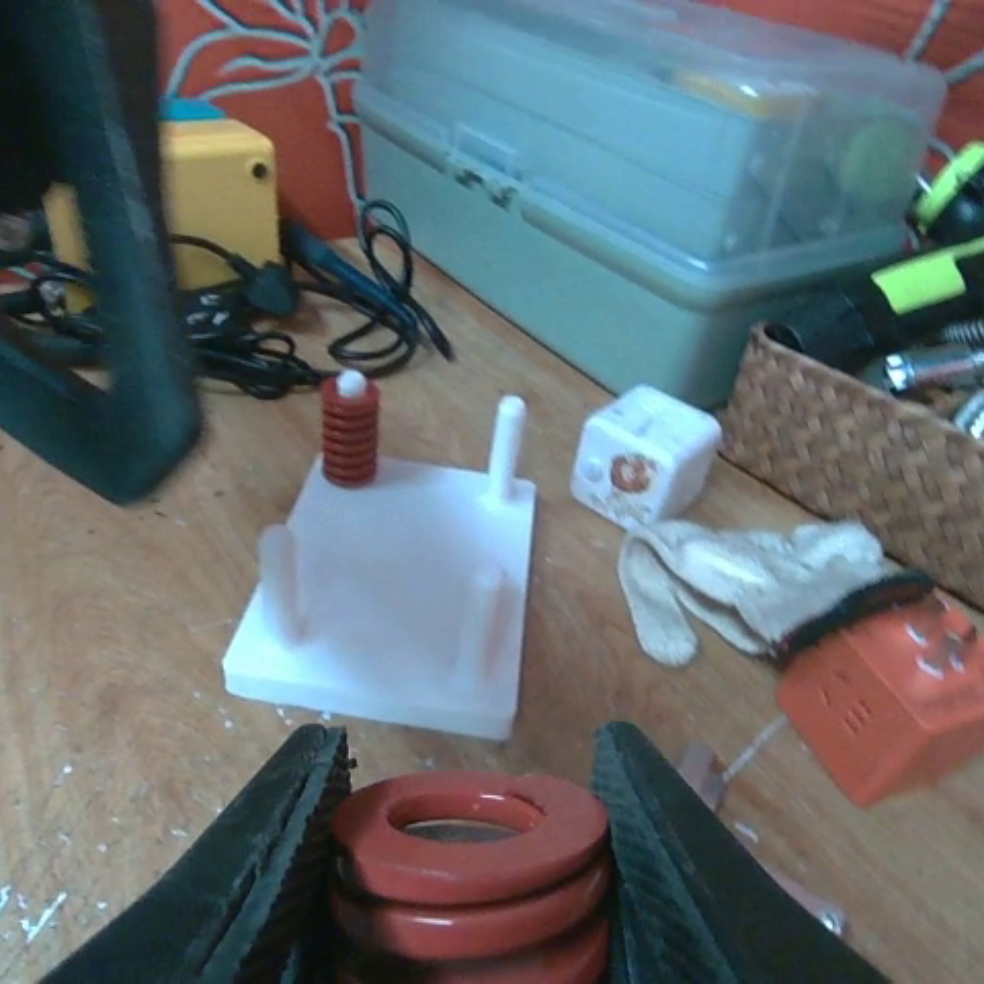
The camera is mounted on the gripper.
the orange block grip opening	8 centimeters
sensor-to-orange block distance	29 centimeters
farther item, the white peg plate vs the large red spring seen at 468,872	the white peg plate
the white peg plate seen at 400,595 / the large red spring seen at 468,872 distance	30 centimeters
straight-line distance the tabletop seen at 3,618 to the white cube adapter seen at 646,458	31 centimeters
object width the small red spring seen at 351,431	3 centimeters
